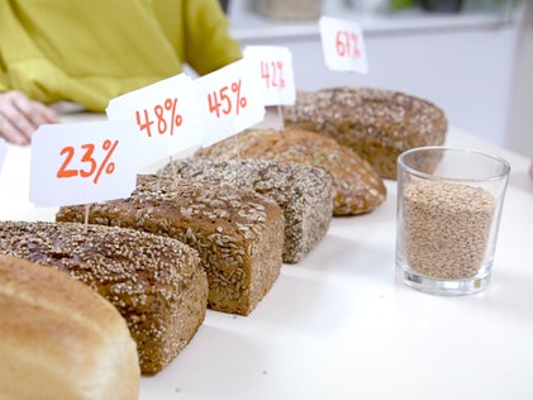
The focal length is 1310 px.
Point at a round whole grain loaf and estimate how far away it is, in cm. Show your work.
Pixel: (313, 153)
Endpoints: (204, 148), (384, 191)
Span in pixels = √((384 - 204)² + (191 - 148)²) = 185 px
True span ≈ 19.0 cm
Depth = focal length × true span / span in pixels = 1310 × 19.0 / 185 = 134.5 cm
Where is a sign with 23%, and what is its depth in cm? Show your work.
Pixel: (82, 162)
Endpoints: (31, 175), (138, 150)
Span in pixels = √((138 - 31)² + (175 - 150)²) = 110 px
True span ≈ 9.0 cm
Depth = focal length × true span / span in pixels = 1310 × 9.0 / 110 = 107.2 cm
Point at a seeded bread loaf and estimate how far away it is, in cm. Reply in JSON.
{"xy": [115, 275], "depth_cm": 103.0}
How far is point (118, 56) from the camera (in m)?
1.69
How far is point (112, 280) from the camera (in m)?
1.03
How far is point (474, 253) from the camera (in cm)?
115.2
